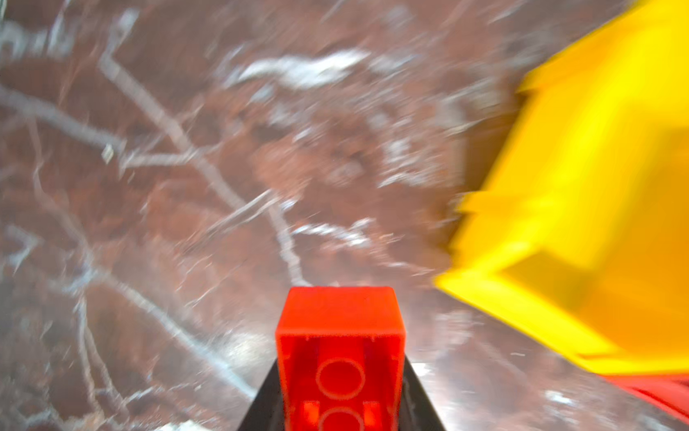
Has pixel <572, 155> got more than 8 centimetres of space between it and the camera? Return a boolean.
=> True
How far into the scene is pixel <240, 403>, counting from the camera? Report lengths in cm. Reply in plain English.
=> 22.2 centimetres, roughly.
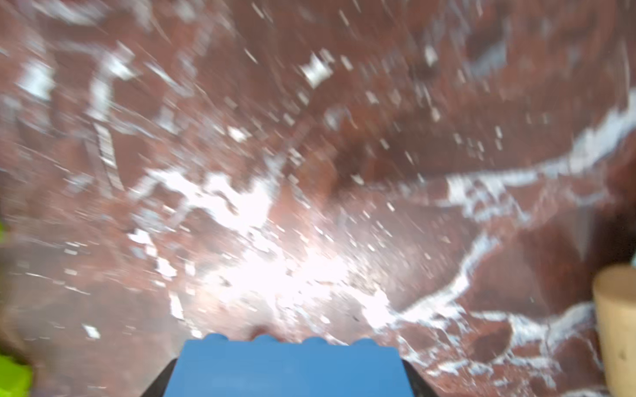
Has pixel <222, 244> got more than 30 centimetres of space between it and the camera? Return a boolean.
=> False
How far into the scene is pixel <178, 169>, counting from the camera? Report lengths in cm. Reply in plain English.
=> 16.0 centimetres, roughly.
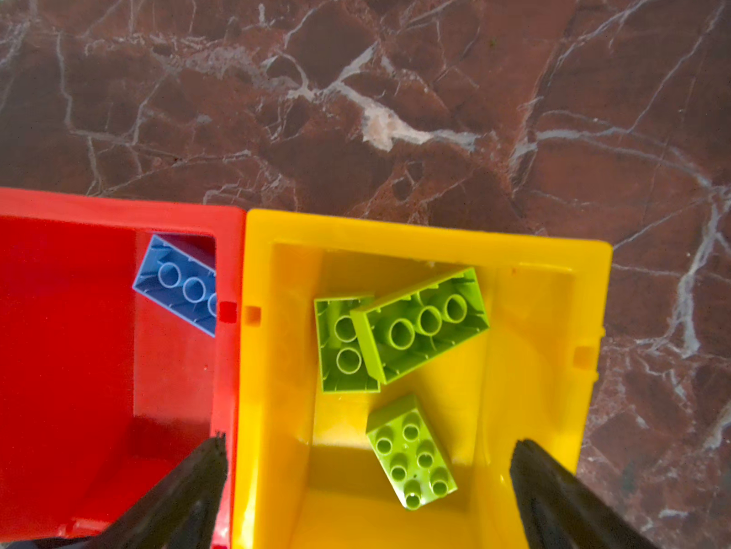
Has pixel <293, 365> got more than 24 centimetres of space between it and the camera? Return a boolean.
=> False
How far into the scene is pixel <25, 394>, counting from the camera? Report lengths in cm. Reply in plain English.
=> 14.2 centimetres, roughly.
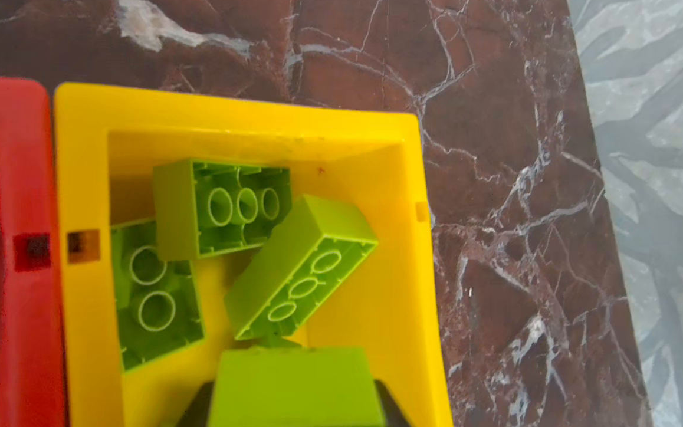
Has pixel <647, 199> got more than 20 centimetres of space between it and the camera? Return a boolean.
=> True
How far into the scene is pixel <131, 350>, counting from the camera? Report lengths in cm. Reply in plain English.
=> 13.5 centimetres, roughly.
